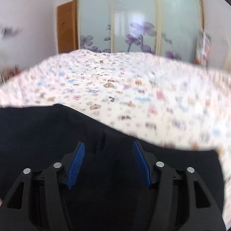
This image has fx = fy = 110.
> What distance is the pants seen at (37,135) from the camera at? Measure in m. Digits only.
0.194
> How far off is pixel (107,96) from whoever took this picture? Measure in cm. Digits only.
33.7
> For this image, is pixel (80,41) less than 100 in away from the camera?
yes
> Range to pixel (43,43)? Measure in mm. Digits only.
1927
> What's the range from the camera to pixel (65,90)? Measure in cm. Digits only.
37.0
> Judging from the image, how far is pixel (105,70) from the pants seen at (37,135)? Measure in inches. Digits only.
19.1
